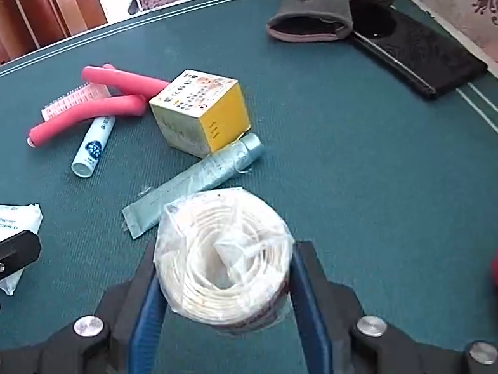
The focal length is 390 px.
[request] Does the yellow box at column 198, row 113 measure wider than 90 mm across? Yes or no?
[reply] No
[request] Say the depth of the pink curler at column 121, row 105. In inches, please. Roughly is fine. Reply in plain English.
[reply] The pink curler at column 121, row 105 has a depth from the camera of 13 in.
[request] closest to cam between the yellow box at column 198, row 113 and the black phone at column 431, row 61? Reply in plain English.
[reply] Between the yellow box at column 198, row 113 and the black phone at column 431, row 61, the lens is nearest to the yellow box.
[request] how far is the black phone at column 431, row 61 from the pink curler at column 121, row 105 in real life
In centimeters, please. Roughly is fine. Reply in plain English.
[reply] Measured in 3D, the distance from the pink curler at column 121, row 105 to the black phone at column 431, row 61 is 27 cm.
